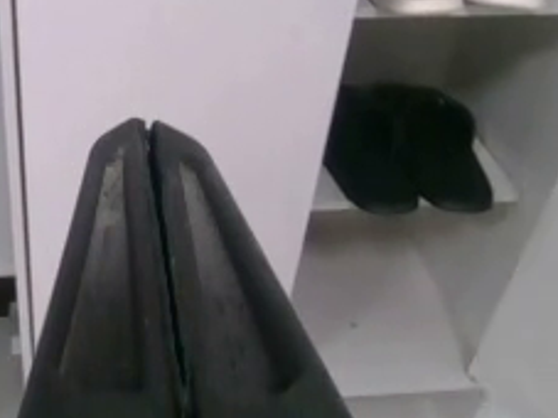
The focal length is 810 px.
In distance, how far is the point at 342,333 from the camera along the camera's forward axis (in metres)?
0.91

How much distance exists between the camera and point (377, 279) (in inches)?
38.35

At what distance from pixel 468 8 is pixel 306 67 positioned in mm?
146

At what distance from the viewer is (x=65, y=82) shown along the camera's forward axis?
0.54 meters

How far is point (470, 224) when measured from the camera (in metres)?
0.89

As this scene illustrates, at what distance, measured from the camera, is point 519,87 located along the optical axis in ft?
2.59

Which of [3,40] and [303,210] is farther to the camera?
[303,210]

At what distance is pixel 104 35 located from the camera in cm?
52.4

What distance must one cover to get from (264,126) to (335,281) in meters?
0.39

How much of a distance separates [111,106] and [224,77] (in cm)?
8.2

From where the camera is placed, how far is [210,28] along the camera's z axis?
54.3 centimetres

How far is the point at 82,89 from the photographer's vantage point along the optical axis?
1.789 ft

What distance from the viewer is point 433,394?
2.891ft

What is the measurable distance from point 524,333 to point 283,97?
0.36m

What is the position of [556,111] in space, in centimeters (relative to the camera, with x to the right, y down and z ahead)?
(22.0, -8.1, 73.4)

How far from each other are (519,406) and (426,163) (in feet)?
0.85

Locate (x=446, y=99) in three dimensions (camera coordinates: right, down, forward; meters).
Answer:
(0.156, -0.108, 0.850)

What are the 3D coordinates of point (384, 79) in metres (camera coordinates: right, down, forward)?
(0.106, -0.138, 0.911)

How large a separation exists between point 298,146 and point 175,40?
0.451ft
